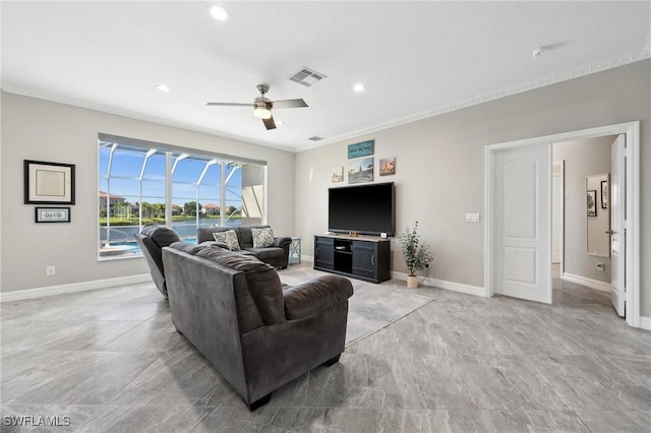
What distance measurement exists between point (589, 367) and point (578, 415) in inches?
28.7

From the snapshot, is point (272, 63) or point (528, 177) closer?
point (272, 63)

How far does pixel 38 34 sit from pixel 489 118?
5.20 meters

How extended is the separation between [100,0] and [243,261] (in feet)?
7.87

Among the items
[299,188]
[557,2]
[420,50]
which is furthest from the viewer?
[299,188]

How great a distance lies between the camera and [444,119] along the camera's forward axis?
425 centimetres

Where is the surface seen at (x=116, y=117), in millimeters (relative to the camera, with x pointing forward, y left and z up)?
(4371, 3432, 1628)

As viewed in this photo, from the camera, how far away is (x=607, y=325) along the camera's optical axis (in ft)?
9.23

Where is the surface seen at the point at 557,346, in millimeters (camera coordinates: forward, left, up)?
(2389, -2085, -1164)

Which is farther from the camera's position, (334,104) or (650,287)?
(334,104)

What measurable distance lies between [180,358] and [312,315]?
1256mm

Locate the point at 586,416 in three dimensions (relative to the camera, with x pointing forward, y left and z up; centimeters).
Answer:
(157, -154, -118)

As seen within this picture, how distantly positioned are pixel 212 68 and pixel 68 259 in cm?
355

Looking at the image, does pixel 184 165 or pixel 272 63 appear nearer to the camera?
pixel 272 63

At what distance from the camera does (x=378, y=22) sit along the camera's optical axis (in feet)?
7.64

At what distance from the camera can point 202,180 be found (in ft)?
18.7

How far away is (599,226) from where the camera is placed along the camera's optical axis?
4.32 meters

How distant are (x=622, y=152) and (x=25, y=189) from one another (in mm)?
7463

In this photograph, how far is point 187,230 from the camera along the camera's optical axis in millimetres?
5469

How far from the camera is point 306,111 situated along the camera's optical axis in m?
4.39

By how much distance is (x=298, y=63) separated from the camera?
9.75 ft

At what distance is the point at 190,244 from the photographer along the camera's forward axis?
2289mm

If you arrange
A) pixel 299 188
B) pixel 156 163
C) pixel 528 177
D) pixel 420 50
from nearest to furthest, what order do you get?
pixel 420 50, pixel 528 177, pixel 156 163, pixel 299 188
